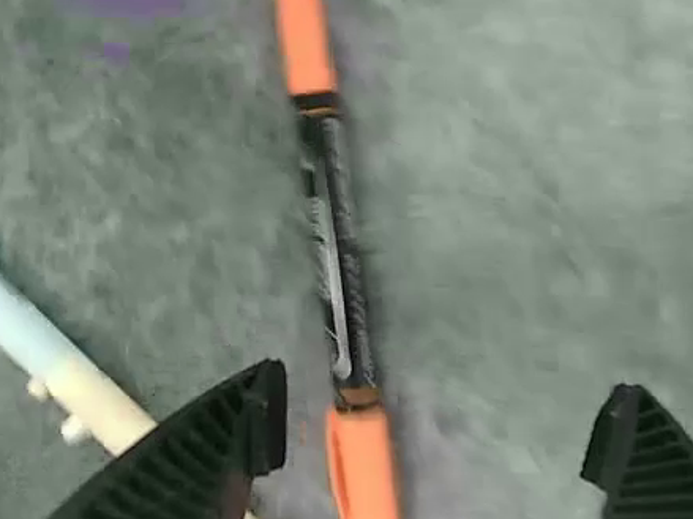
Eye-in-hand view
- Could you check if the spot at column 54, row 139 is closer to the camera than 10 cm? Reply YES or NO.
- NO
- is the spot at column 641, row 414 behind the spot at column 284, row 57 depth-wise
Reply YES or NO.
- NO
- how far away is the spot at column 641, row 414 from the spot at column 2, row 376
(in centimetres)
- 15.1 cm
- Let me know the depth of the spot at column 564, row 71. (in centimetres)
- 16.9 cm
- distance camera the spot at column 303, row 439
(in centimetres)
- 18.1 cm
